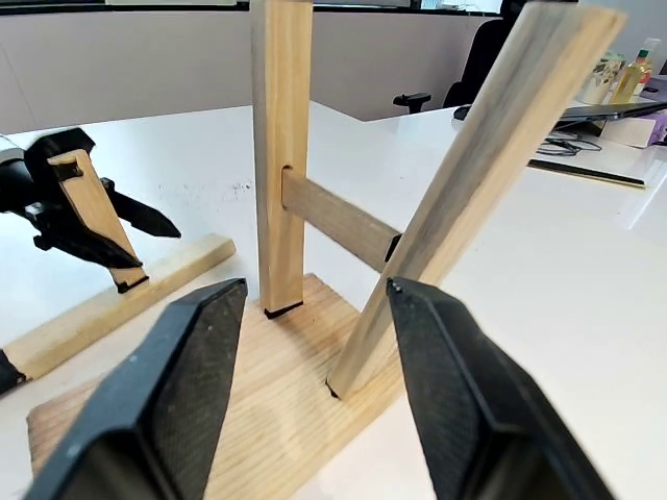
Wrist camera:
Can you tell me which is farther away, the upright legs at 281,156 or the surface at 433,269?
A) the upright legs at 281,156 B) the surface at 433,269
A
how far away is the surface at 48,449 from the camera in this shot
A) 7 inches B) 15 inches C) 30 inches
A
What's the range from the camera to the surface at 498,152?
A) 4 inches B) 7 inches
A
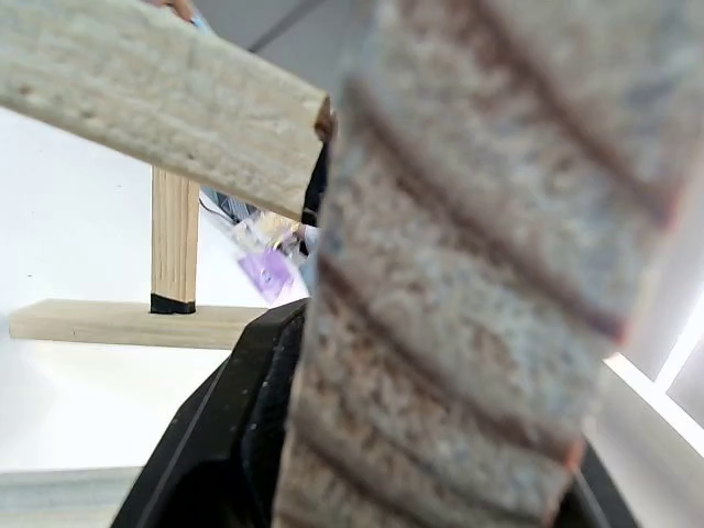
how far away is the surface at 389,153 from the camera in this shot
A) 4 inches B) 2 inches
B
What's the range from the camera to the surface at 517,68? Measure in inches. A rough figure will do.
2 inches.
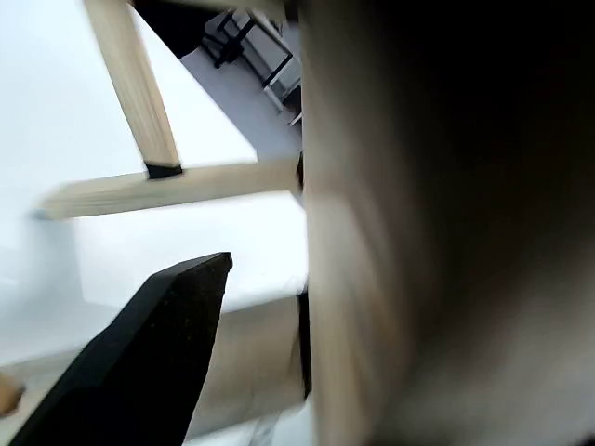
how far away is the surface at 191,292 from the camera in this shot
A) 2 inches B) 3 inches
B
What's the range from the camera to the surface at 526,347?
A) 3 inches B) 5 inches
A
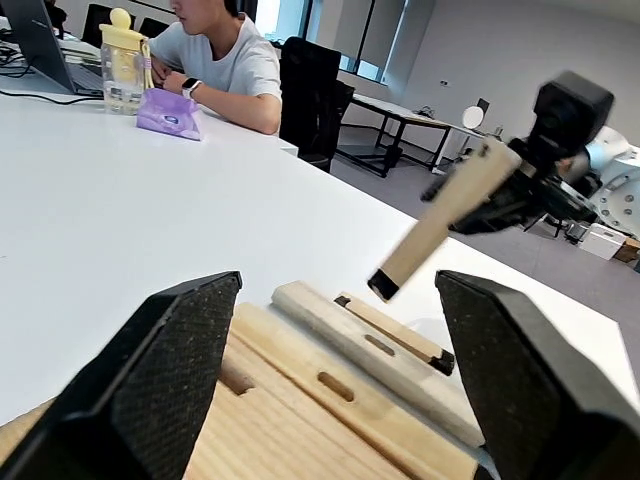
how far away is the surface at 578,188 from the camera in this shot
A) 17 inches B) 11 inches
B
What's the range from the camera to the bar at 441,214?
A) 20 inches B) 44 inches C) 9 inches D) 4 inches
C
